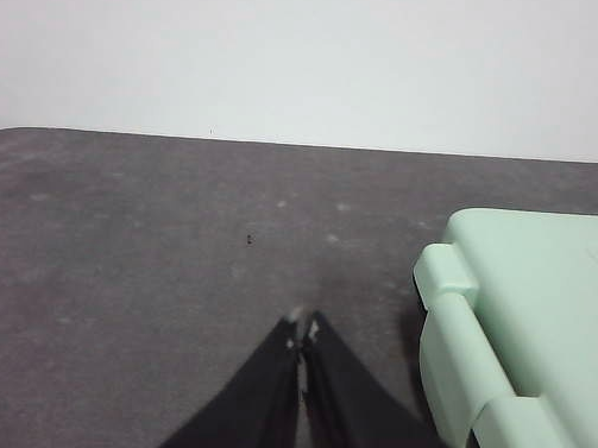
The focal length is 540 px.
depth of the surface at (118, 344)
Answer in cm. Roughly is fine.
35 centimeters or so.
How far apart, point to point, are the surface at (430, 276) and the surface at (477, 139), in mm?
It's about 484 millimeters.
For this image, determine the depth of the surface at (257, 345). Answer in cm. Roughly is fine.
I'd estimate 36 centimeters.
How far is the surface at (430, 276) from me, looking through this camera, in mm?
Somewhere near 304 millimeters.
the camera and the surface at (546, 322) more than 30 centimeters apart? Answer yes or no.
No.
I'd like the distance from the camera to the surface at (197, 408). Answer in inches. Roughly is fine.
Depth: 12 inches.
